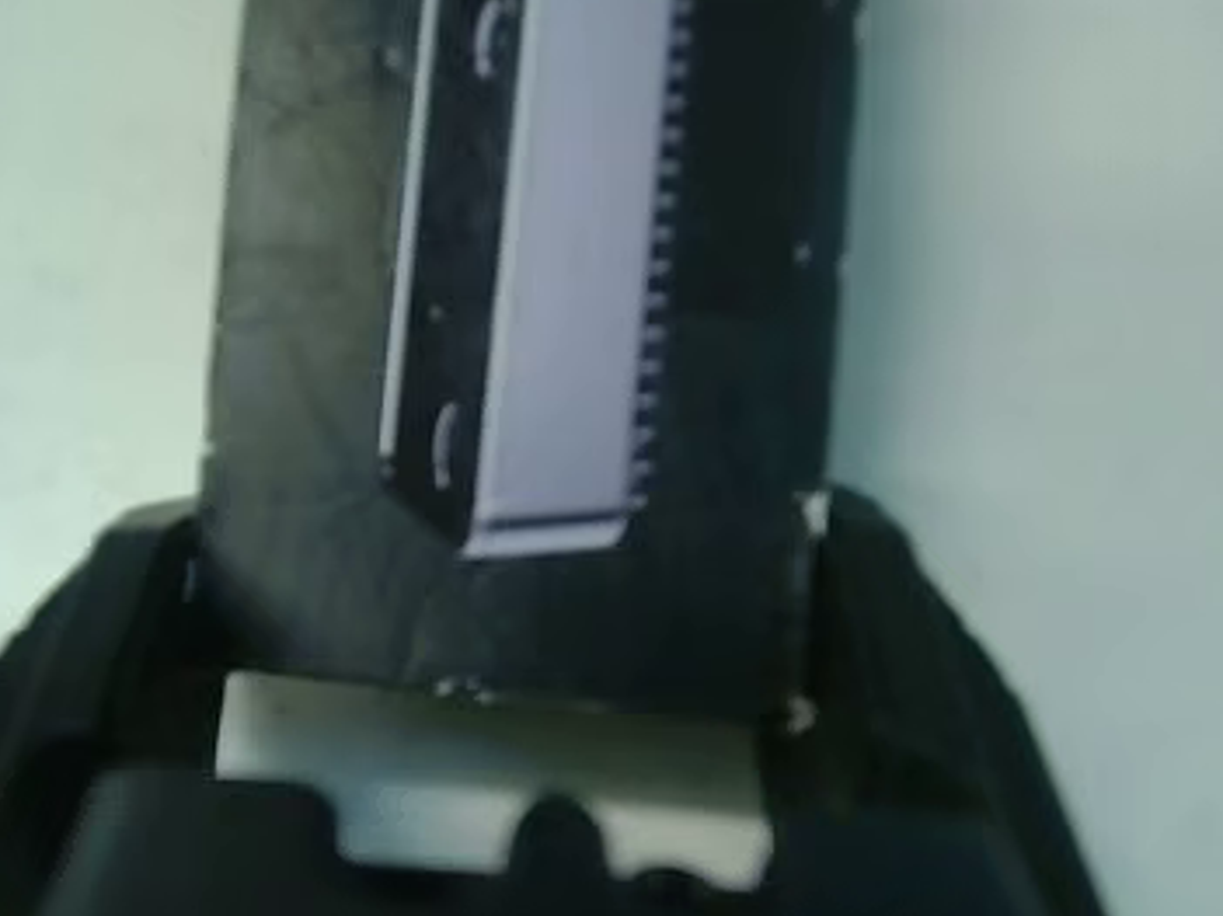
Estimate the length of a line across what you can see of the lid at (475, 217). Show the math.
Actual size ≈ 5.6 cm
Opposite edges: (232, 197), (839, 247)
Size in pixels = √((839 - 232)² + (247 - 197)²) = 609 px
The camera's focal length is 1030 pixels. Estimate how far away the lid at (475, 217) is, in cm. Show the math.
Distance from the camera = focal length × actual size / size in pixels = 1030 × 5.6 / 609 = 9.5 cm
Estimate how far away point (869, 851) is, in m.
0.06
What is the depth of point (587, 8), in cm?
9.4
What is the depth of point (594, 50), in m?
0.09
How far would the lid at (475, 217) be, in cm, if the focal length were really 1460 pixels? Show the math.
Distance from the camera = focal length × actual size / size in pixels = 1460 × 5.6 / 609 = 13.4 cm
